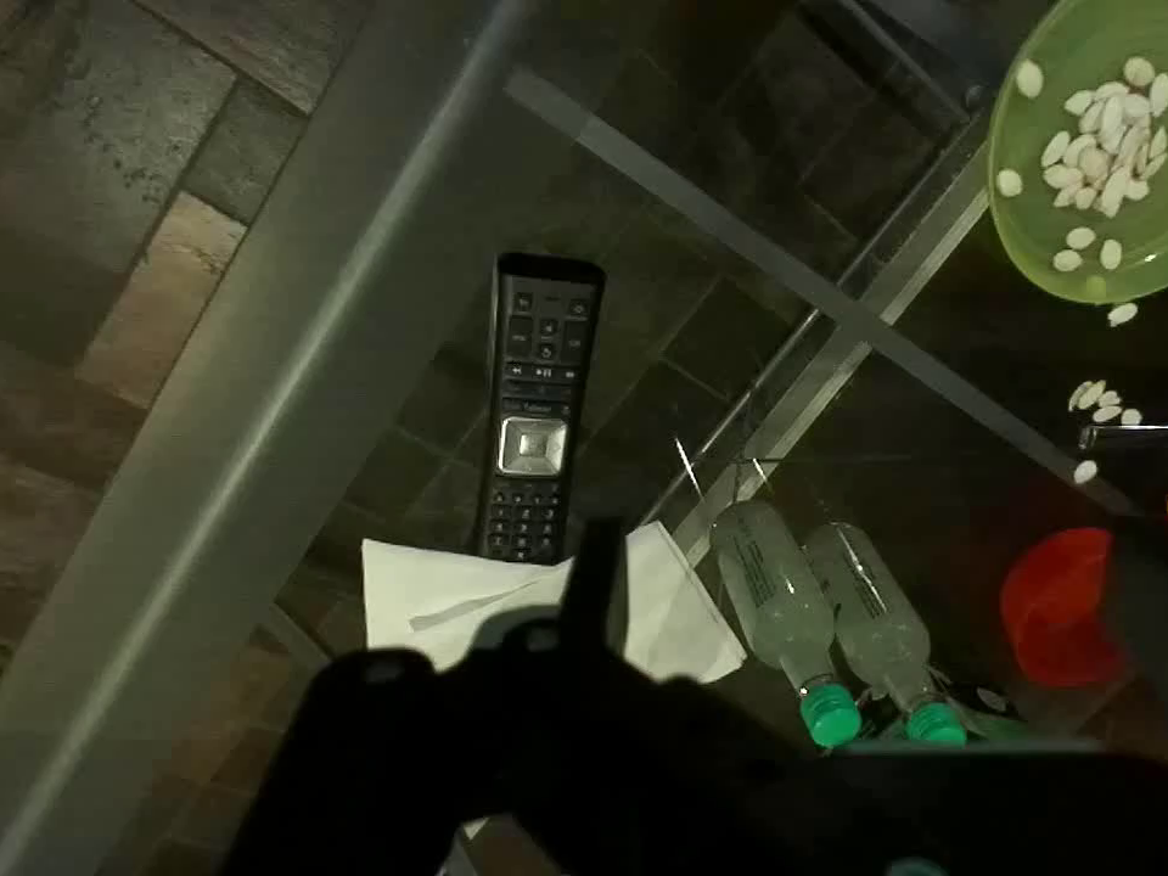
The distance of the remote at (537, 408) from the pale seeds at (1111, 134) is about 333 millimeters.
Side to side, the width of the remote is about 46 millimeters.
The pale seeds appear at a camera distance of 470 millimeters.
